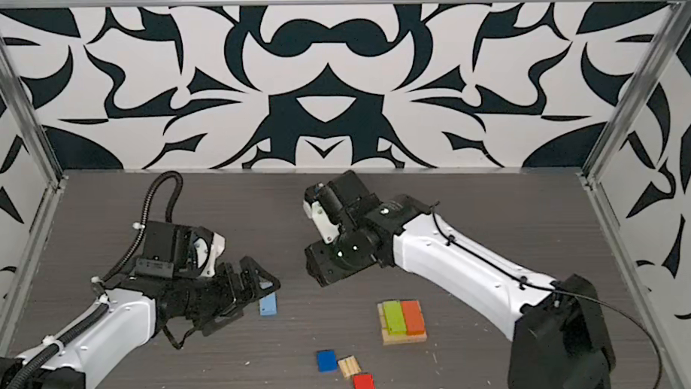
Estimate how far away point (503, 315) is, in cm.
56.6
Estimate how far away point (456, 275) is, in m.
0.61
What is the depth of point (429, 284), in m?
0.66
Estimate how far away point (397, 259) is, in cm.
67.8
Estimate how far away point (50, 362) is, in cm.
49.1
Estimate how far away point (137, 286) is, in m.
0.67
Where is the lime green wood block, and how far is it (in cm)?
(392, 309), 99.2 cm
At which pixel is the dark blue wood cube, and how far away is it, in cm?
(327, 361), 94.3 cm
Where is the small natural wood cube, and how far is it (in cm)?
(350, 366), 93.5 cm
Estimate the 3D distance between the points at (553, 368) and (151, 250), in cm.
48.4
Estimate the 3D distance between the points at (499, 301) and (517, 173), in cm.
77.7
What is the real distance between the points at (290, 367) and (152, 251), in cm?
34.2
